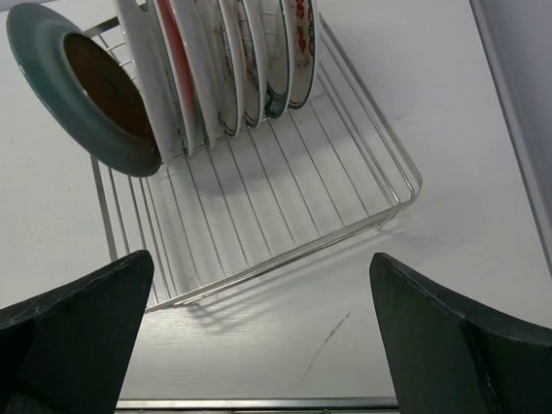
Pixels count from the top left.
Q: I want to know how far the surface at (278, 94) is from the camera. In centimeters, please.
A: ~41.9 cm
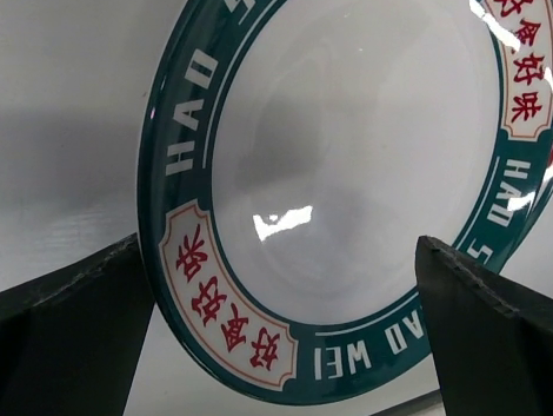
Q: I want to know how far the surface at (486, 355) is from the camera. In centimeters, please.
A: ~9.0 cm
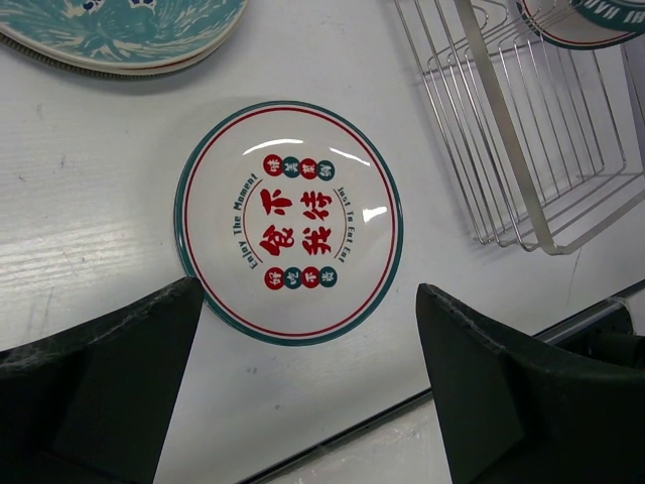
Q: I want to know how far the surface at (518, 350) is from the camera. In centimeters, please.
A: ~8.3 cm
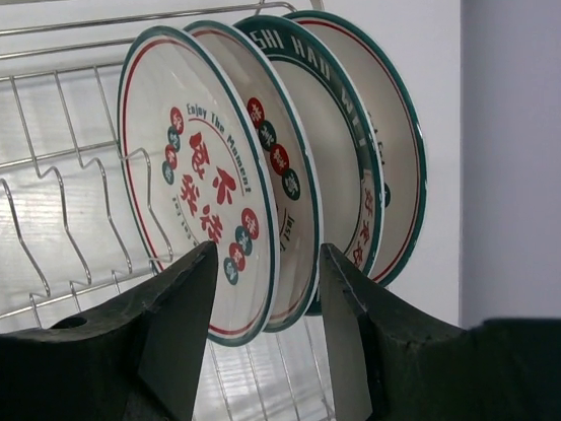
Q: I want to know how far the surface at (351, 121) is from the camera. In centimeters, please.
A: ~20.6 cm
